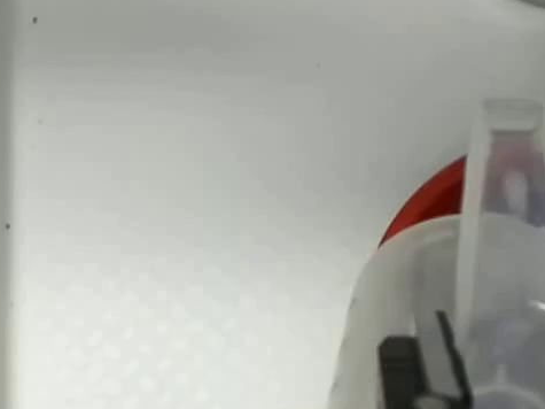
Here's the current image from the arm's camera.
What is the depth value of point (156, 180)?
16.3 in

what is distance of point (80, 188) to the camera
16.6 in

Let me know whether point (431, 29) is farther from the camera than 20 in. Return a boolean.
false

Straight-line distance, point (540, 32) to point (156, 180)?
7.8 in

In this picture, how far from the camera is point (84, 83)?
17.3 in

need distance point (359, 97) to point (195, 253)
4.3 in

Camera-to-point (540, 32) range?
15.8 in

